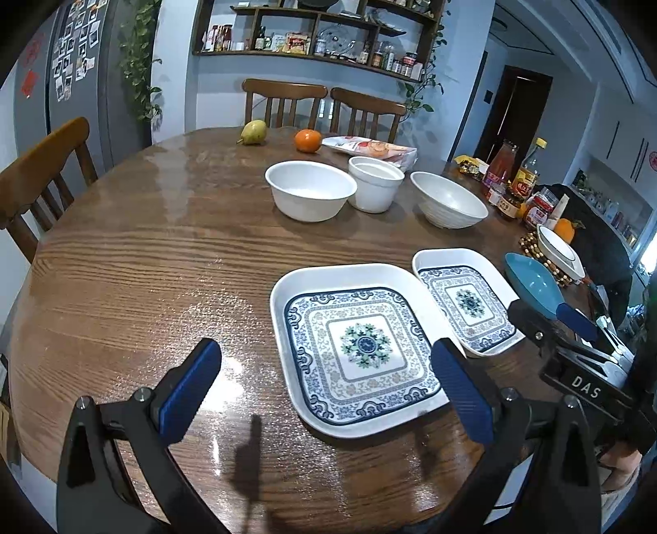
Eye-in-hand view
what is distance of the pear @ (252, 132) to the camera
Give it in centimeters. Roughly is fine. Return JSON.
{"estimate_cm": 47}
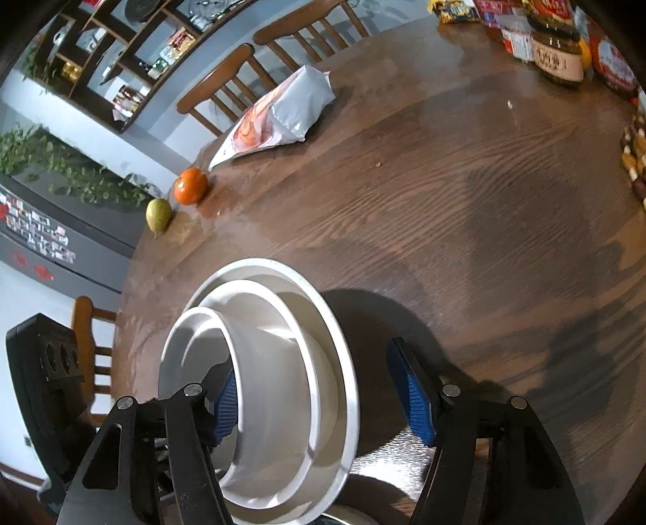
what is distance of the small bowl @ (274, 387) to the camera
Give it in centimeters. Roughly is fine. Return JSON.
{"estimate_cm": 8}
